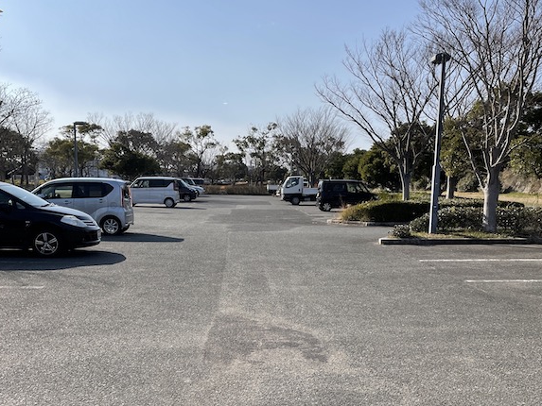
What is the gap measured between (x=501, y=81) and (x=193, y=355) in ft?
38.3

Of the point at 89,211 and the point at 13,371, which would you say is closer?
the point at 13,371

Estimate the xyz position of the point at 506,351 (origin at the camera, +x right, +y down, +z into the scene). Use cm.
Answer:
(224, 142, 401)

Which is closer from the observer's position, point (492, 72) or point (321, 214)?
point (492, 72)

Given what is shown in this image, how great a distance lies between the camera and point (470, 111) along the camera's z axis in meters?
17.0

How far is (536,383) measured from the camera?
3.37m

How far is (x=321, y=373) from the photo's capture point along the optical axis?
3.49m

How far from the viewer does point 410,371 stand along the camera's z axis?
355 cm

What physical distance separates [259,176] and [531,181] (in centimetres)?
2898

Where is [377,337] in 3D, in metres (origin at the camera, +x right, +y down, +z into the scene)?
(1.10, 1.39, 4.33)

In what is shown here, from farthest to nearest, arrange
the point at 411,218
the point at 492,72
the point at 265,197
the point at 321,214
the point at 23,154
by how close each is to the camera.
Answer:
the point at 265,197 → the point at 23,154 → the point at 321,214 → the point at 411,218 → the point at 492,72

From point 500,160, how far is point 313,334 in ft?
30.7

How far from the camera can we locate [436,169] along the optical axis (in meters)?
11.8

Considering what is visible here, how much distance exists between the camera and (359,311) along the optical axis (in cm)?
520

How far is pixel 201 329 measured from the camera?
446 cm

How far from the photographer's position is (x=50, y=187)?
11.7 m

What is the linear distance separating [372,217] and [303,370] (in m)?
13.1

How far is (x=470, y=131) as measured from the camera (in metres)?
16.4

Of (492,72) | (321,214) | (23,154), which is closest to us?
(492,72)

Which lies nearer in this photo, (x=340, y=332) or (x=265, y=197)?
(x=340, y=332)

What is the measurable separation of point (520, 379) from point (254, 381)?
7.15 feet

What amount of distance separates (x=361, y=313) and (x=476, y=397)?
2001 millimetres

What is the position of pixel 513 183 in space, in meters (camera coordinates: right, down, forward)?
(26.99, -2.16, 46.85)
